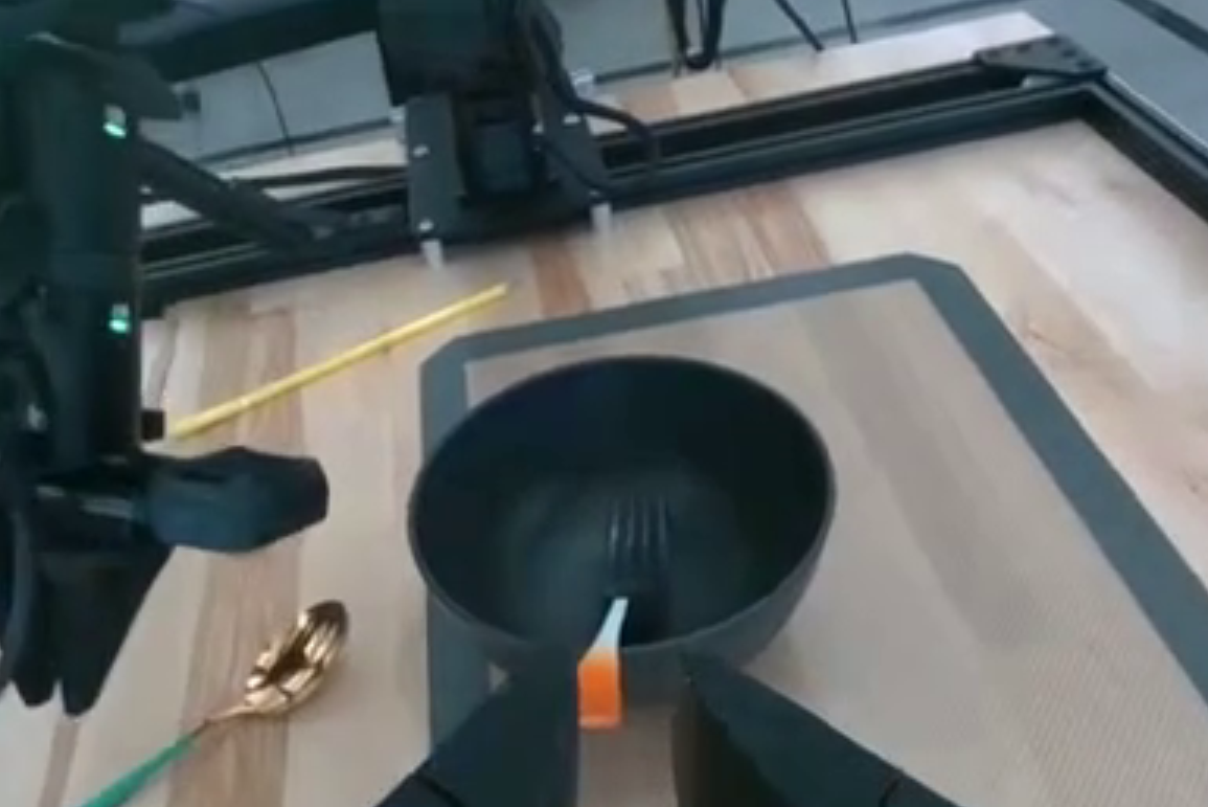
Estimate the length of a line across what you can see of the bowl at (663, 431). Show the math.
Physical size ~ 14.6 cm
Opposite edges: (421, 468), (814, 567)
Apparent size = sqrt((814 - 421)**2 + (567 - 468)**2) = 405 px
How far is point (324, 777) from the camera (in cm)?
37.6
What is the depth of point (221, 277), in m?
0.642
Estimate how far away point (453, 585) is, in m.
0.354
